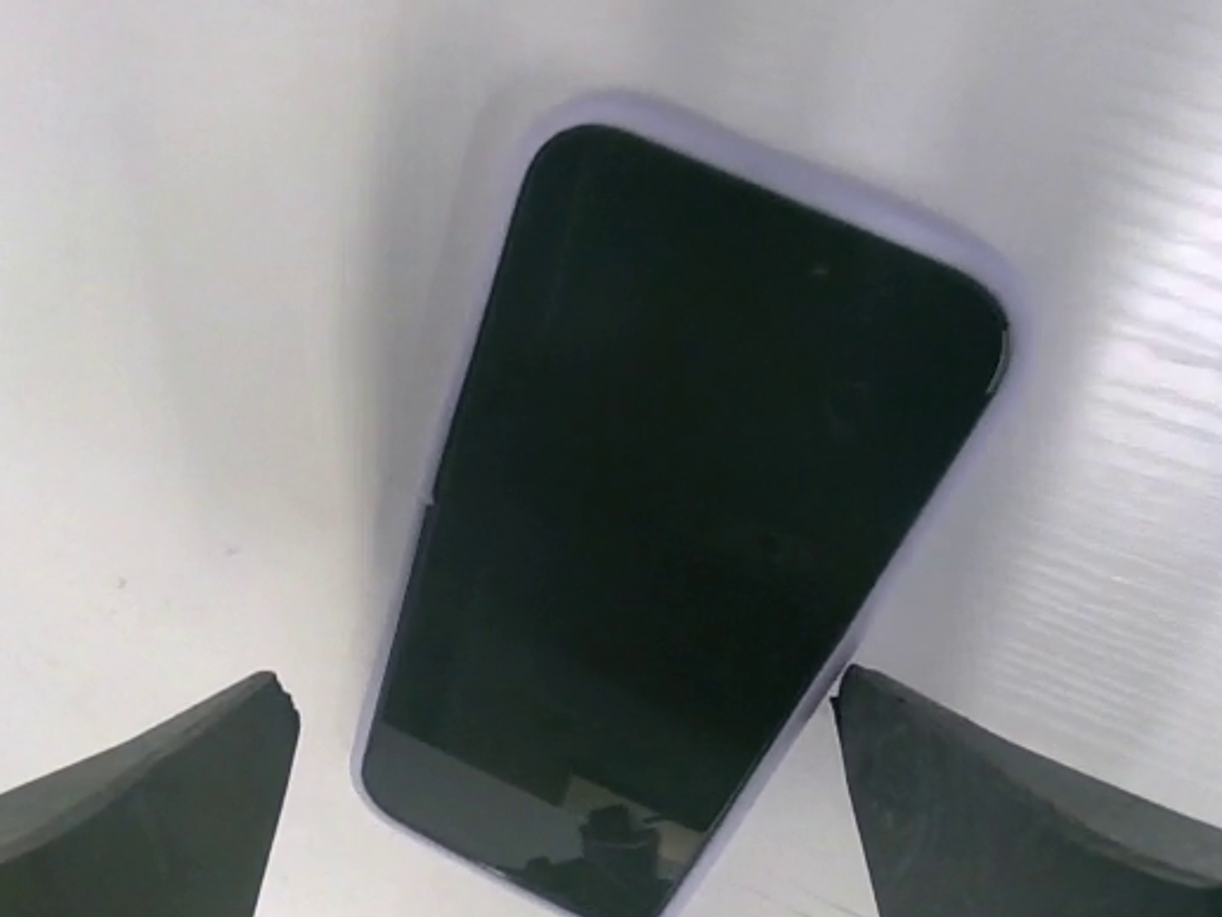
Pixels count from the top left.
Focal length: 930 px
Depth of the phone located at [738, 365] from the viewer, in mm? roughly 136 mm
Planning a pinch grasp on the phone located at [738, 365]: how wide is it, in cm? roughly 7.4 cm
